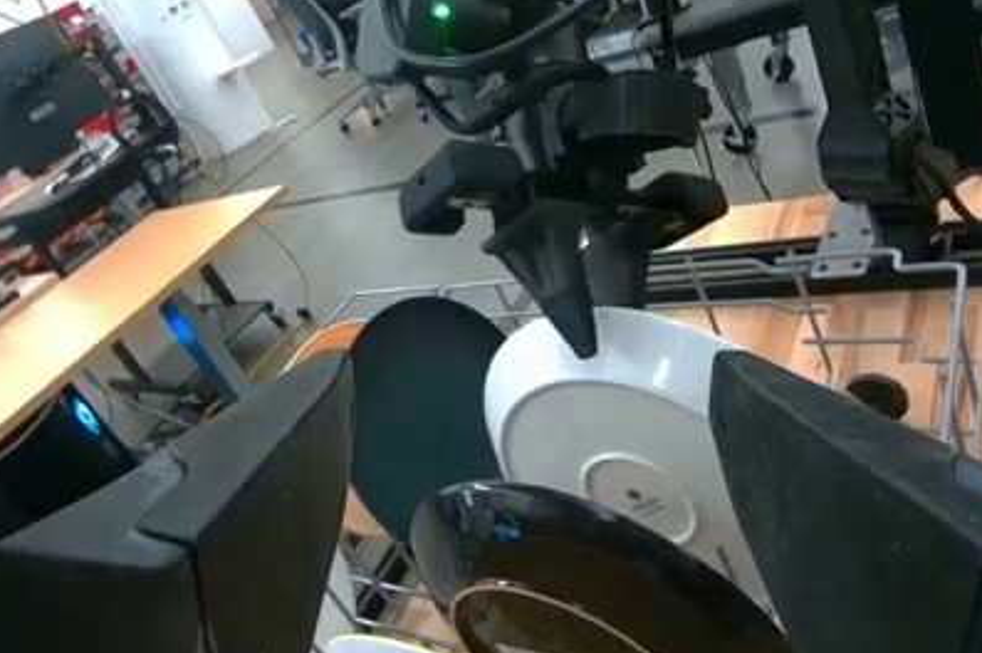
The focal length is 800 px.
left-right and up-down from the gripper axis to the large white round plate @ (599, 434) (centimetres; use signs: + is right and down) ... [+6.2, +18.8]
the large white round plate @ (599, 434) observed depth (centimetres) ... 43.0
